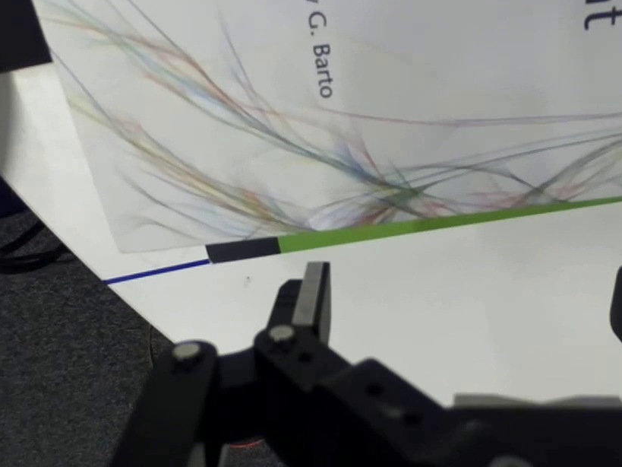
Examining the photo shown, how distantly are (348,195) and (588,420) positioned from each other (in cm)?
9.4

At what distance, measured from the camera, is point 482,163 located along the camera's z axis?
0.493 ft

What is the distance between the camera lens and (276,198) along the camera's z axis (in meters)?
0.162

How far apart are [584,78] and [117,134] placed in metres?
0.135

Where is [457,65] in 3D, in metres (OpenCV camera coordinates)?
(0.041, -0.047, 0.140)

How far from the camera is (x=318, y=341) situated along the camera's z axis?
4.45 inches

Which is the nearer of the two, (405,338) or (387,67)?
(387,67)

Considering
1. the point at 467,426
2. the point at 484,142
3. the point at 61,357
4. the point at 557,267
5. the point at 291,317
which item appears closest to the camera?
the point at 467,426

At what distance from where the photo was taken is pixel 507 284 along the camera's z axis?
0.838 ft

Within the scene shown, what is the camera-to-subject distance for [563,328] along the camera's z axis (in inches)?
10.31

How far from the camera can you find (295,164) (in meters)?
0.157

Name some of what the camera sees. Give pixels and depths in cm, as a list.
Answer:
- white book (437, 50): 13.9 cm

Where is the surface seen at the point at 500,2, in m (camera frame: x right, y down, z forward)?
(0.050, -0.061, 0.132)

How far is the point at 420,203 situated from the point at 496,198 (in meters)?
0.023

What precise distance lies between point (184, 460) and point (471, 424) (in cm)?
4.4

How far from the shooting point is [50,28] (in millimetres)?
149

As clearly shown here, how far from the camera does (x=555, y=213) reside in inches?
9.37

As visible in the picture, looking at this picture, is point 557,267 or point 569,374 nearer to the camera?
point 557,267
